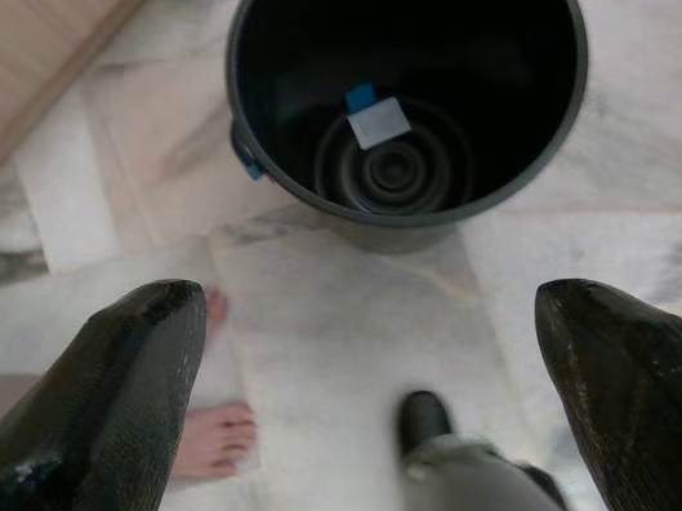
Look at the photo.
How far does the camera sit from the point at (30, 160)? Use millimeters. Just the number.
747

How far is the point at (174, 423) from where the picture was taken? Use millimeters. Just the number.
85

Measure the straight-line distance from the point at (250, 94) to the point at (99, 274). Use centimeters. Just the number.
39.2

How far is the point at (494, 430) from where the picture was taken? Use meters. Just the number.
0.637

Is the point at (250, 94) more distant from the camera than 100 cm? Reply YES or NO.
NO

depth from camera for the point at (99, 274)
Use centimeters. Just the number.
71.2

